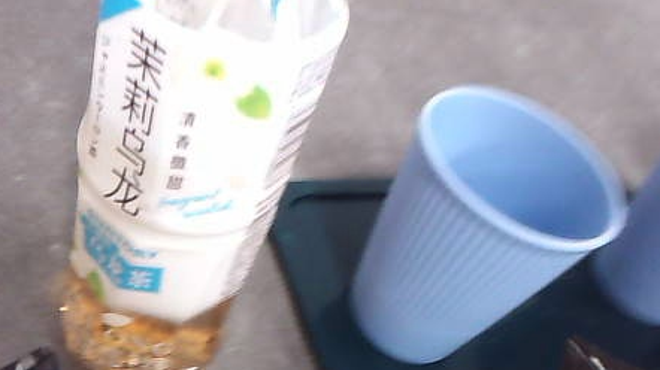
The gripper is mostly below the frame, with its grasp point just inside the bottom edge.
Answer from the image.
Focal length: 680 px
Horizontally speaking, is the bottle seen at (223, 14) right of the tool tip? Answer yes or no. No
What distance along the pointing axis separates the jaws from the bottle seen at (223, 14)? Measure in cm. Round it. 5
